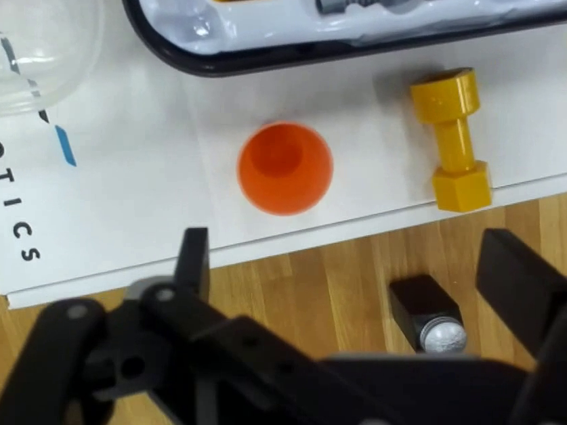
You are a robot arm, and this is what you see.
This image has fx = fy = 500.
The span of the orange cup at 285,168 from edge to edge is 45 mm.
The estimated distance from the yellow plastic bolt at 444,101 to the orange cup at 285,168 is 84 mm.
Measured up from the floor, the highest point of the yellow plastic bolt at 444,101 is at 143 mm.
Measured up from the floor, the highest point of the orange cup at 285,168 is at 161 mm.
